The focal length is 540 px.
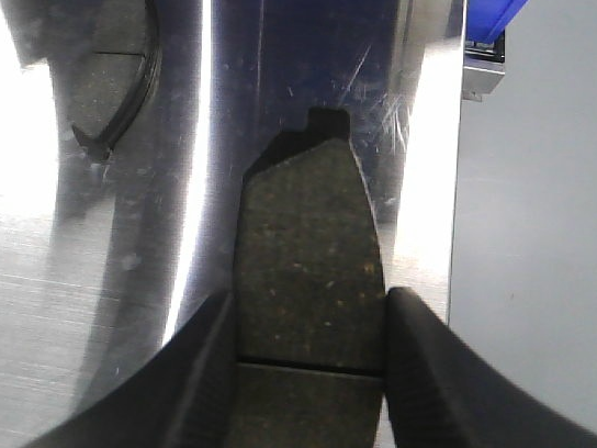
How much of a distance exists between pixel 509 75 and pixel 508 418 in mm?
1252

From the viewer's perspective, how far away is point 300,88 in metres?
0.303

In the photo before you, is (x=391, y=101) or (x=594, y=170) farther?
(x=594, y=170)

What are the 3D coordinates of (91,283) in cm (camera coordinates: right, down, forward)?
(-10.5, 3.0, 28.2)

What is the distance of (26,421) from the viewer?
26.9 centimetres

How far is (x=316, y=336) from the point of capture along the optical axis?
0.122 m

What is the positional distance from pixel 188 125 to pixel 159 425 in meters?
0.247

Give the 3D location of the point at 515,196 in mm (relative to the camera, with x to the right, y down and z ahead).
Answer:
(447, -58, 1109)

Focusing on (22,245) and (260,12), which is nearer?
(22,245)

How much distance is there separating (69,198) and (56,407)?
10.5 centimetres

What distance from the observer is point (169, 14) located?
324 mm

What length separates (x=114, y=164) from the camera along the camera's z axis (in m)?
0.296

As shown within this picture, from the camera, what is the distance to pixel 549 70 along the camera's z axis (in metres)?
1.186

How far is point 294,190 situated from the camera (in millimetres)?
126

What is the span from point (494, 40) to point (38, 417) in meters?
1.015

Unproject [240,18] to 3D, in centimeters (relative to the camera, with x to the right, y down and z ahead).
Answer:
(-3.5, -12.4, 32.1)

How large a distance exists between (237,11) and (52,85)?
116 millimetres

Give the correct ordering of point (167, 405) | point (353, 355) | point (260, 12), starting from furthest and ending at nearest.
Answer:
point (260, 12), point (353, 355), point (167, 405)

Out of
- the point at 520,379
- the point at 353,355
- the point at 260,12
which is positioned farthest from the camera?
the point at 520,379

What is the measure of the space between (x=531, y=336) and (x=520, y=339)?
22mm

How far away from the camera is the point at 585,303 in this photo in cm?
105.0

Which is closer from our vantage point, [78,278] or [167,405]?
[167,405]

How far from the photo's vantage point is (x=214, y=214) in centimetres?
28.4
